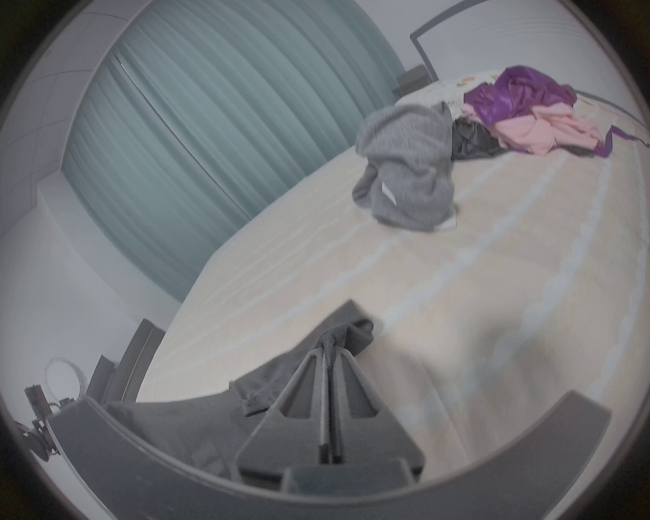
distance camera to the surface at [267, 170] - 47.3 inches
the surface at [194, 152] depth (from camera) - 40.3 inches
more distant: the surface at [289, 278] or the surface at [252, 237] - the surface at [252, 237]
